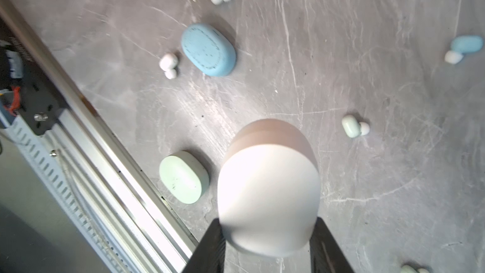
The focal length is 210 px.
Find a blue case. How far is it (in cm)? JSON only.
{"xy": [207, 48], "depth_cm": 21.1}
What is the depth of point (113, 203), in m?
0.30
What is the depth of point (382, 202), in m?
0.22
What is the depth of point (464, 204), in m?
0.20
